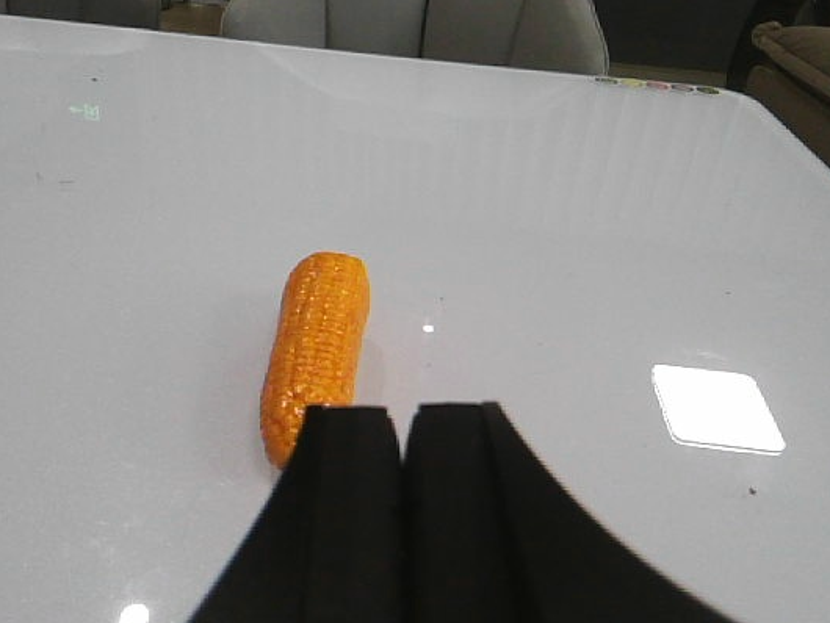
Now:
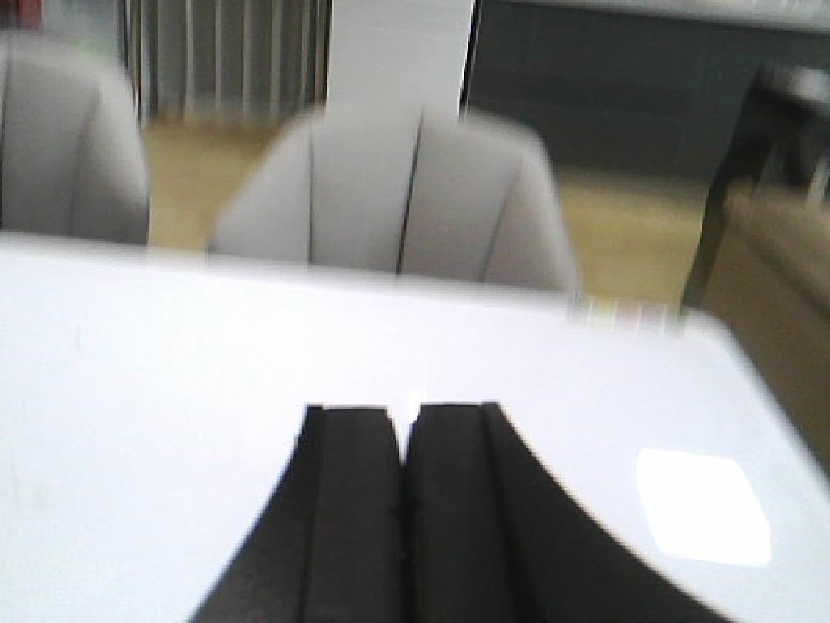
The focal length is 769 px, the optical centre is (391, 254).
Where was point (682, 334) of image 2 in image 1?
[713, 91]
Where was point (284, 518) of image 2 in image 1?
on the gripper
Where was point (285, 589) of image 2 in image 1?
on the gripper
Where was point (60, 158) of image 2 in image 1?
out of view
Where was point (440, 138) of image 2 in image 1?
out of view
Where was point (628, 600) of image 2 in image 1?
on the gripper
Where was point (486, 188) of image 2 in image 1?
out of view
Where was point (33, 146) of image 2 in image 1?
out of view
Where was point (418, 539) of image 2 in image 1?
on the gripper
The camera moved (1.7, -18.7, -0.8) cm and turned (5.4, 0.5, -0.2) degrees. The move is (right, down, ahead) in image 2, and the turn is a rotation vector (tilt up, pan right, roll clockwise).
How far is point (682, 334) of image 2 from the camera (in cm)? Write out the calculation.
In image 1: (713, 91)
Lens distortion: small
With the camera's turn undone = (713, 91) rotated by (-5.4, -0.5, 0.2) degrees = (701, 167)
Shift in y = 167 - 334 = -167 px
Pixels from centre = 167 - 254 = -87 px
Depth = (focal length × move down - pixels from centre × move ahead) / shift = (769 × (-18.7) - (-87) × (-0.8)) / (-167) = (-14380.3 - 69.6) / (-167) = -14449.9 / (-167) = 86.5 cm
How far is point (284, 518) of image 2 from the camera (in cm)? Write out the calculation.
In image 1: it moves with the camera, so can't triangulate
Depth by eye ≈ 8.5 cm
